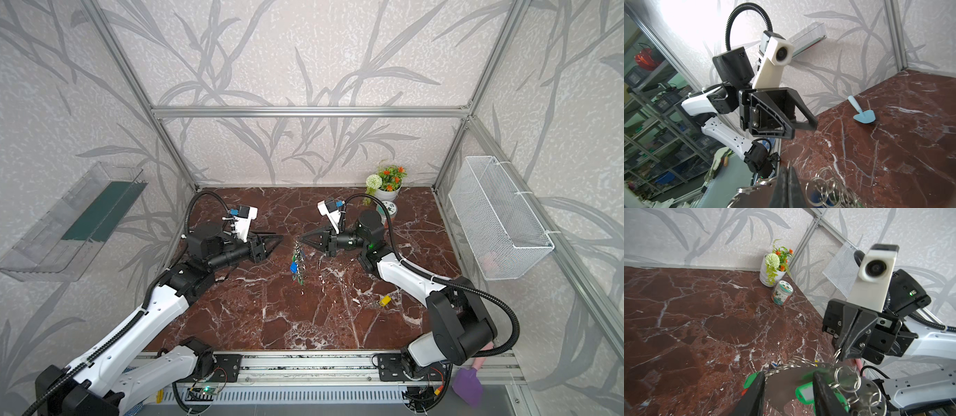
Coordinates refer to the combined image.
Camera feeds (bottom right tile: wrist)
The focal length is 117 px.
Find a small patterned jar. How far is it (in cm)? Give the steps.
Position in the image: (782, 295)
Opposite edges: (776, 303), (788, 282)
Apparent size = sqrt((788 - 776)^2 + (303 - 282)^2) = 24 px
Real size: about 11.4 cm
Distance = focal length * real size / apparent size = 117 * 11.4 / 24 = 55.6 cm
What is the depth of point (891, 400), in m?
0.348
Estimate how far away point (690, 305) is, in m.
0.364
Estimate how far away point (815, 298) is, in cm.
83.4
